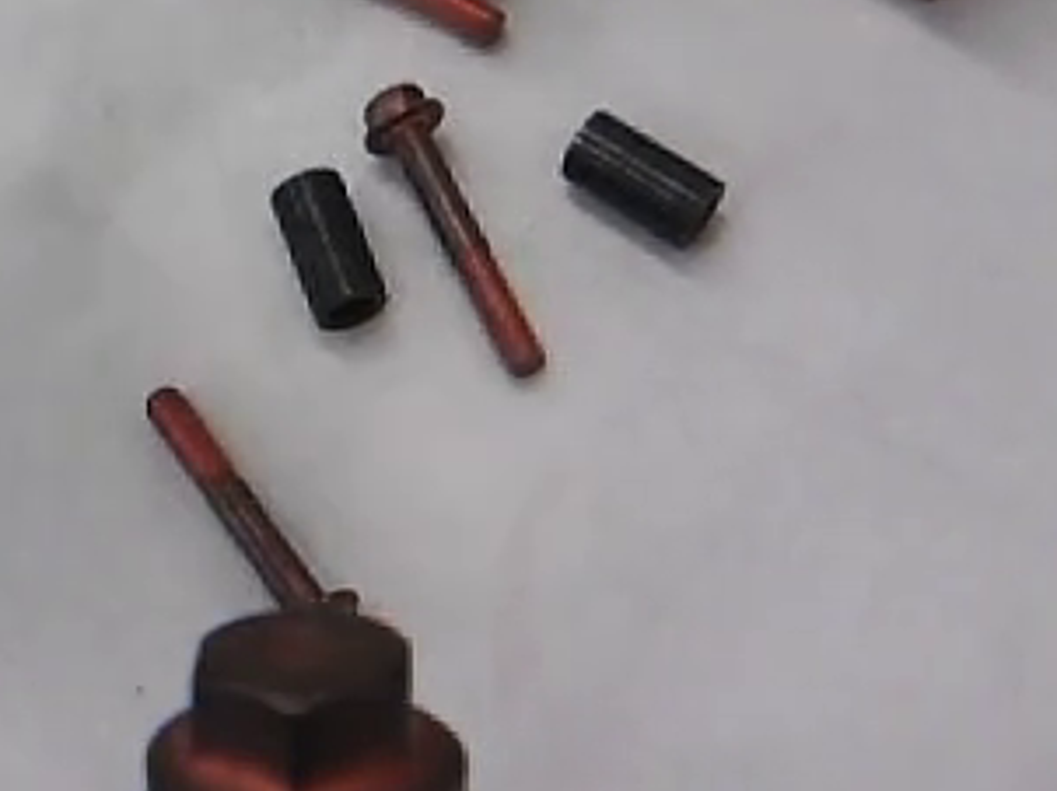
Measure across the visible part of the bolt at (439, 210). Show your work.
Actual size ≈ 7.0 cm
Edges: (389, 88), (504, 366)
Size in pixels = √((504 - 389)² + (366 - 88)²) = 301 px
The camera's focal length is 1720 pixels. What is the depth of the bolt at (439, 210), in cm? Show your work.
Distance = focal length × actual size / size in pixels = 1720 × 7.0 / 301 = 40.0 cm
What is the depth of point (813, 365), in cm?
38.2
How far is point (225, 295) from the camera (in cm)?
40.3
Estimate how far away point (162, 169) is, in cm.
41.7
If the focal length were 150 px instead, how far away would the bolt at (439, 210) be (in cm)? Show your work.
Distance = focal length × actual size / size in pixels = 150 × 7.0 / 301 = 3.5 cm
